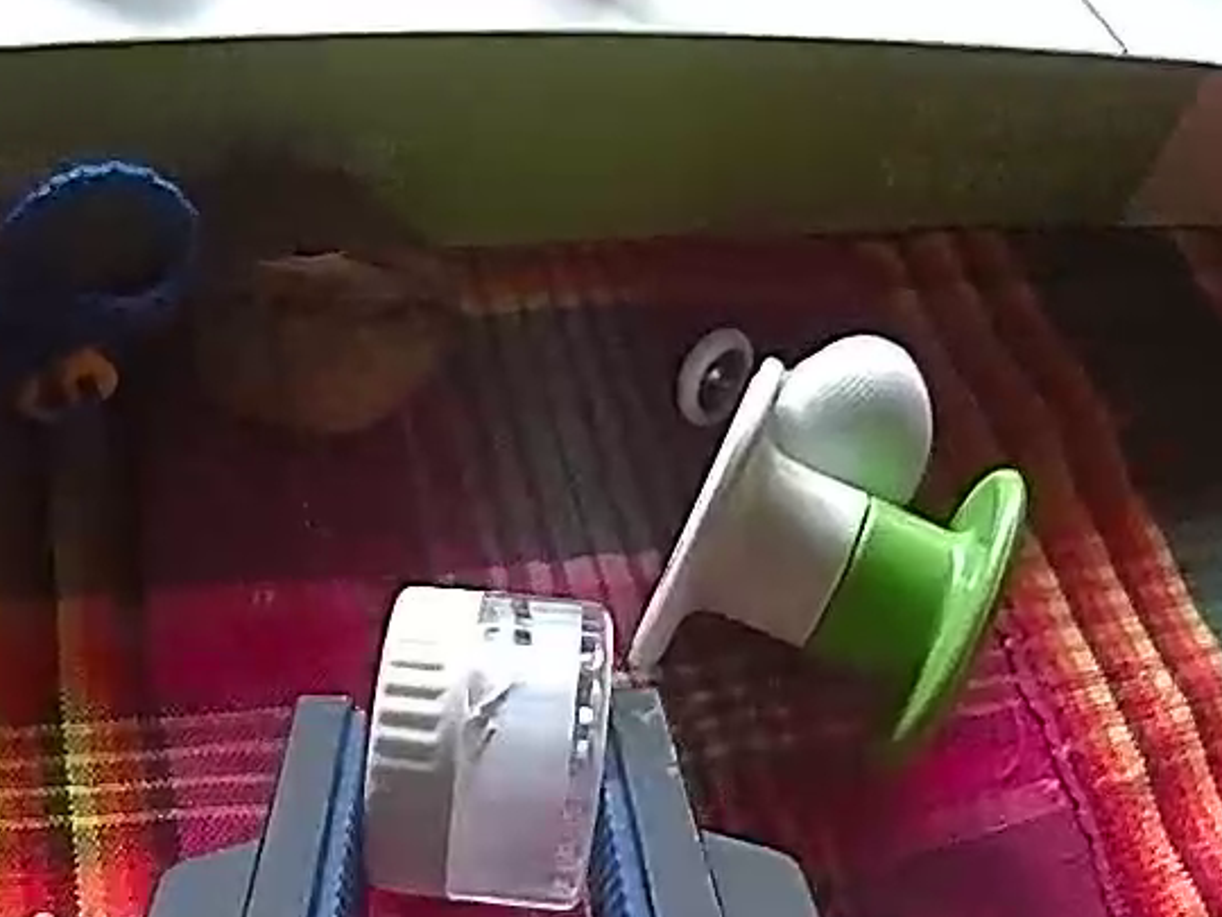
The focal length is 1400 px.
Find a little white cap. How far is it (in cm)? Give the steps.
Position in the image: (492, 739)
Edge pixels: (465, 902), (506, 594)
Apparent size = sqrt((506 - 465)^2 + (902 - 594)^2) = 311 px
Physical size: about 2.6 cm
Depth = focal length * physical size / apparent size = 1400 * 2.6 / 311 = 11.7 cm
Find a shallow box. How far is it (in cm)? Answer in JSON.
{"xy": [521, 146], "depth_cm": 16.9}
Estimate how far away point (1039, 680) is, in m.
0.152
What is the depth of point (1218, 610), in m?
0.163
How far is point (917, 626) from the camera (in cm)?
12.8
